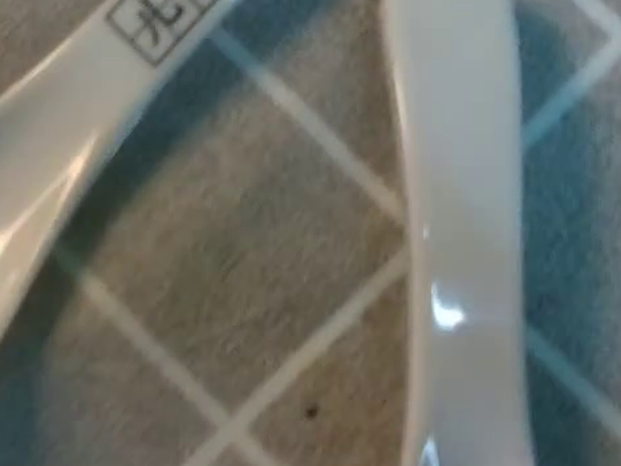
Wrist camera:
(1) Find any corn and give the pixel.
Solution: Not in frame.
